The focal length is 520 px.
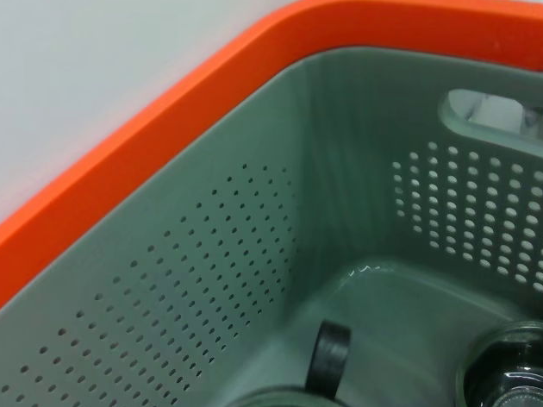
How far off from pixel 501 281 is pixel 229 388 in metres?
0.172

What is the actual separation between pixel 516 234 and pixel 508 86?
87 millimetres

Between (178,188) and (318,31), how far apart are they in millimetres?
94

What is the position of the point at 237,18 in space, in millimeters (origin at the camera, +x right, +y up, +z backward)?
(-15, 79, -226)

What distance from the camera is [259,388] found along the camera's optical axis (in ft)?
1.046

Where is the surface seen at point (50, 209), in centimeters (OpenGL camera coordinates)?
(-8.2, -0.2, -19.4)

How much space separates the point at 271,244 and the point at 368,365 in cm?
9.3

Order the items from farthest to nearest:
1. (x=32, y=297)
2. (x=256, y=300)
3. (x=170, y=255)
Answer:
(x=256, y=300) → (x=170, y=255) → (x=32, y=297)

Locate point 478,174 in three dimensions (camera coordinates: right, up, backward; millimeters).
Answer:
(99, 14, -255)

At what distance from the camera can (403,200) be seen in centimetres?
29.9

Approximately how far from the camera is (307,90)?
0.834 feet

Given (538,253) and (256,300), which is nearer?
(538,253)

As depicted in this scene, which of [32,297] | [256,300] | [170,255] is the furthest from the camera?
[256,300]

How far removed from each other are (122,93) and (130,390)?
15.0cm

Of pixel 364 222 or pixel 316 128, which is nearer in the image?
pixel 316 128

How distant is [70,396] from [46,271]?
69mm

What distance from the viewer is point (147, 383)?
0.273 m

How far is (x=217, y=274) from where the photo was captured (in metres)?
0.277

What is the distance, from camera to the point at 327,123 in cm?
26.8

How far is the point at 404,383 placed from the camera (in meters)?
0.301

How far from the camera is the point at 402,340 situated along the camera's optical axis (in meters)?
0.317

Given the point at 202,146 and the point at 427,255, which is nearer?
the point at 202,146

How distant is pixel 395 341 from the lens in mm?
318
